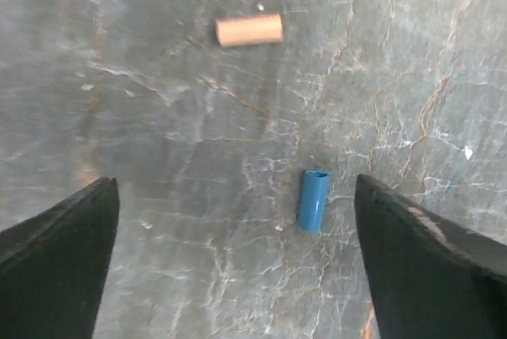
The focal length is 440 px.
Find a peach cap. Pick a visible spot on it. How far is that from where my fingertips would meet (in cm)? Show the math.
Where the fingertips would meet: pixel (235, 185), depth ≈ 14.9 cm
Peach cap: pixel (249, 29), depth ≈ 20.8 cm
Ahead = object depth - fingertip depth = 20.8 - 14.9 = 5.9 cm
Right of the fingertips ≈ 0.6 cm
Down from the fingertips ≈ -6.7 cm
Straight-line distance = √(ahead² + right² + down²) = √(5.9² + 0.6² + (-6.7)²) = 8.9 cm
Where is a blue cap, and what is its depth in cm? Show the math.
Position in the image: (312, 200)
Edge pixels: (309, 231), (317, 170)
Size in pixels = √((317 - 309)² + (231 - 170)²) = 62 px
Real size ≈ 3.1 cm
Depth = focal length · real size / size in pixels = 440 · 3.1 / 62 = 22.0 cm
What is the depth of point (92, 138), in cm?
22.8
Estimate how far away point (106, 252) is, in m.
0.13
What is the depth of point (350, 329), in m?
0.25
